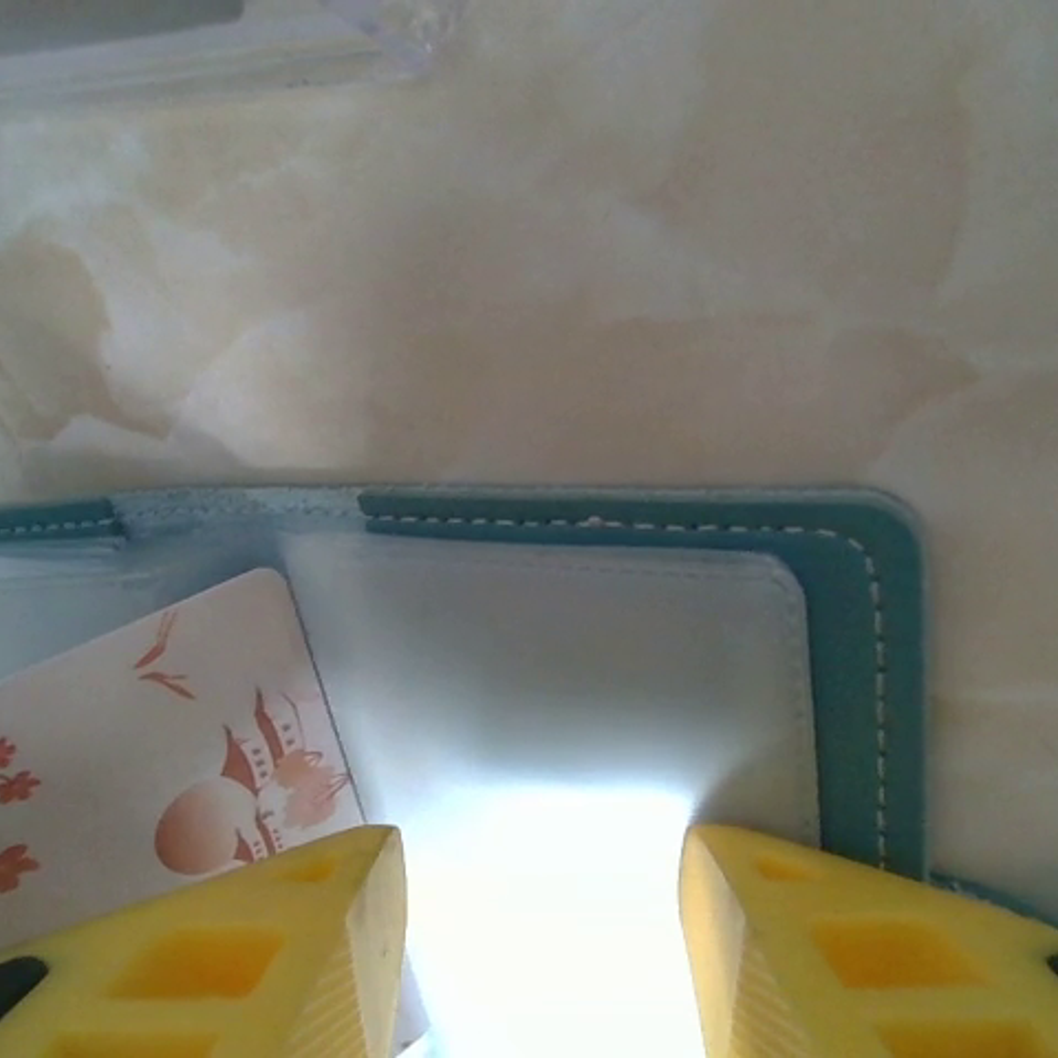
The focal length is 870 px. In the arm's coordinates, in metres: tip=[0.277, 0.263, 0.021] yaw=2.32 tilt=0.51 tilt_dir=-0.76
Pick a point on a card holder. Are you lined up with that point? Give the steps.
Card holder: at (862, 662)
Spot straight below the gripper: (583, 815)
Error right in the image ≈ 0.026 m
Error up in the image ≈ 0.028 m
Image right, in the arm's axes = (cos(yaw), sin(yaw)) = (cos(2.32), sin(2.32)) = (-0.681, 0.732)
Image up, in the arm's axes = (-sin(yaw), cos(yaw)) = (-0.732, -0.681)
Move = error right × image right + error up × image up = 0.026 × (-0.681, 0.732) + 0.028 × (-0.732, -0.681) = (-0.038, 0.000) m
Target = tip + move = (0.277, 0.263) + (-0.038, 0.000) = (0.239, 0.263) m
Length of the move = √((-0.038)² + 0.000²) = 0.038 m
Lined up (within 0.02 m)? 0.038 ≥ 0.02, so no
